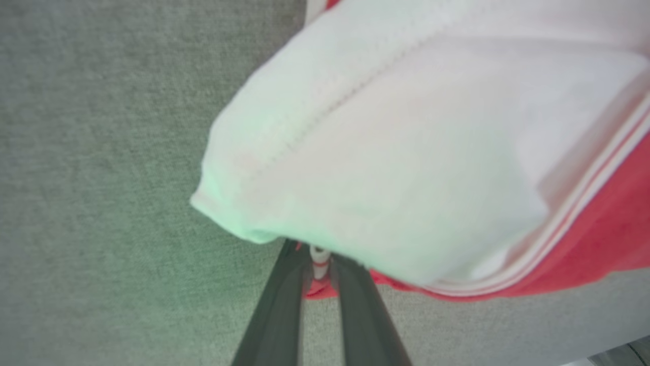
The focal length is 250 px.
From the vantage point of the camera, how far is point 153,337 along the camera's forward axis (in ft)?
0.329

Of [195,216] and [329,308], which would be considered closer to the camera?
[195,216]

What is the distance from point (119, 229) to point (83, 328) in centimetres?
5.6

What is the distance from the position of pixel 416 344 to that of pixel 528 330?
0.072 metres

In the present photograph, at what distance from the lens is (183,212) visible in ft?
0.265

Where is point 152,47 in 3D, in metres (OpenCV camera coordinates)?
(-0.045, -0.034, 0.063)

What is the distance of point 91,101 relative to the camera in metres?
0.065

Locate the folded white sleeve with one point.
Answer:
(386, 153)

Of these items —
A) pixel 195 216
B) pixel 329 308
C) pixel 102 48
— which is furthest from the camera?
pixel 329 308

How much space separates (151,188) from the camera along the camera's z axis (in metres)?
0.076

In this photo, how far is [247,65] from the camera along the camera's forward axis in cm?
6.8

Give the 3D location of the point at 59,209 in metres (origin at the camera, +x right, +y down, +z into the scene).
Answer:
(-0.085, 0.011, 0.074)

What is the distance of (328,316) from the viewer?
0.109 metres

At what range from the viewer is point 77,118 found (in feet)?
0.217

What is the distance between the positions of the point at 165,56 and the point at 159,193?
4.1 centimetres

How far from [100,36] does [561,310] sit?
0.238 m

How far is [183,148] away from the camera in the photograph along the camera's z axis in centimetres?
7.3

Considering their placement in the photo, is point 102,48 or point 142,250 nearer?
point 102,48
